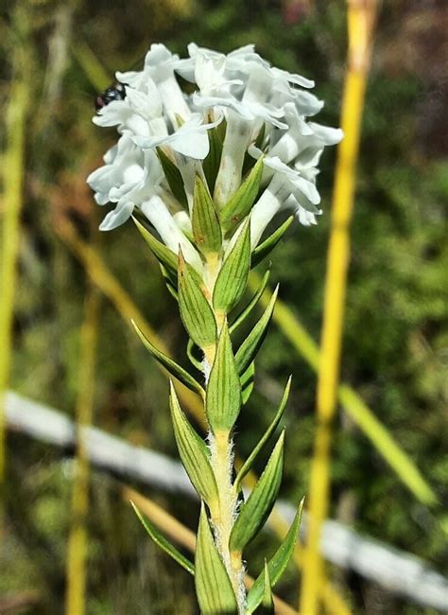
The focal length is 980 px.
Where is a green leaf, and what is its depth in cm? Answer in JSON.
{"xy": [259, 500], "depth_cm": 12.7}
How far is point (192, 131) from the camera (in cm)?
13.8
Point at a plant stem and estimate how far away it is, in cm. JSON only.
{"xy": [226, 510], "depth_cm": 13.0}
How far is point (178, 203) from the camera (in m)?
0.15
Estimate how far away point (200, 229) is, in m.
0.14
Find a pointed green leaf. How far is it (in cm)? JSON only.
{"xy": [193, 453], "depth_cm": 12.9}
